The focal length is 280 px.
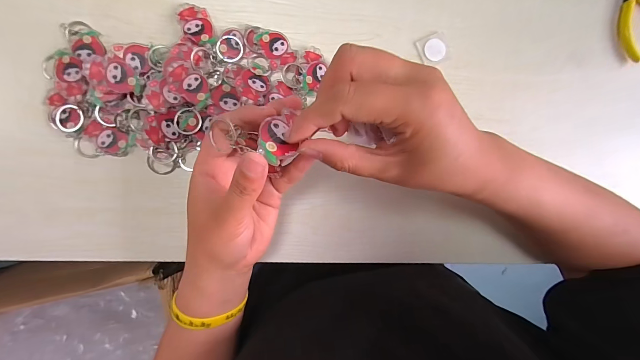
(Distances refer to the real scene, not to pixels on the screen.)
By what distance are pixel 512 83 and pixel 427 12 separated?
0.401 feet

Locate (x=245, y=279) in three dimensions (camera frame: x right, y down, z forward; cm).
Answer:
(-6.5, 8.6, 24.2)

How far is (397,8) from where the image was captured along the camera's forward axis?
297 mm

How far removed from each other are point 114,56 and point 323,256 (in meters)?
0.277

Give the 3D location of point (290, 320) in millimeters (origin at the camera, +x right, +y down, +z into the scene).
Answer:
(-27, 130, 258)

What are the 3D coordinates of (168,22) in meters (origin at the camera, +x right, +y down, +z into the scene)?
(-0.148, -0.154, 0.273)

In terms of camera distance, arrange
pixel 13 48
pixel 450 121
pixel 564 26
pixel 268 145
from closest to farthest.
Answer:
pixel 450 121
pixel 268 145
pixel 13 48
pixel 564 26

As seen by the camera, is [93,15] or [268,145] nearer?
[268,145]

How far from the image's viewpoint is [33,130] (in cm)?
26.6

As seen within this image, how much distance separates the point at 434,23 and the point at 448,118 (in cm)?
20.3

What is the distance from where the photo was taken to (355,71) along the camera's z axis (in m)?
0.153

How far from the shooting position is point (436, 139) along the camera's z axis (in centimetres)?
15.5

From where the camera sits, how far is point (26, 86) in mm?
262

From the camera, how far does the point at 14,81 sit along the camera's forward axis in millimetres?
262

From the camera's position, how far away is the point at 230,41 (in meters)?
0.276

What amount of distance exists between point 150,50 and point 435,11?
28.9 cm

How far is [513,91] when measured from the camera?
31.0 centimetres

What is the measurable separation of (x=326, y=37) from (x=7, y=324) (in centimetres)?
67.6

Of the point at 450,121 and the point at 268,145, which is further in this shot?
the point at 268,145

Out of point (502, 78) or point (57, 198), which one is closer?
point (57, 198)

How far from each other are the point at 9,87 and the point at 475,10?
470mm

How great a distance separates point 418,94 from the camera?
14.3cm

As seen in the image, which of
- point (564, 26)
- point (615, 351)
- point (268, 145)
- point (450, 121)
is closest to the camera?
point (450, 121)
